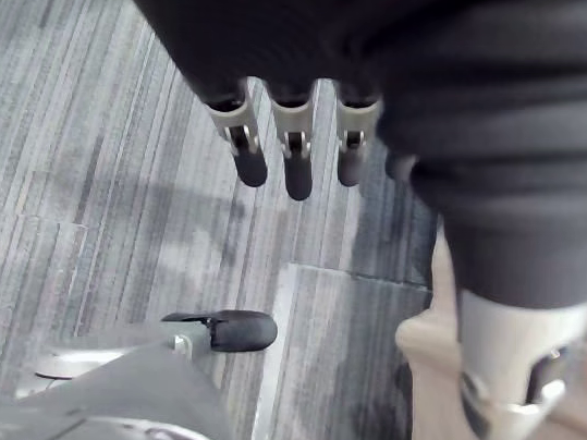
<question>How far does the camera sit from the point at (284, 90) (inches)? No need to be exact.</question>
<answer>Around 5 in.</answer>
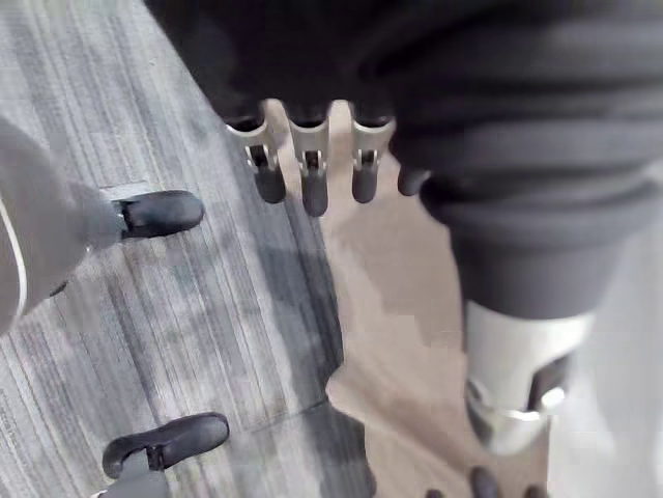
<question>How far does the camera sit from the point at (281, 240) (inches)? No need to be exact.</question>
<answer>Around 23 in.</answer>
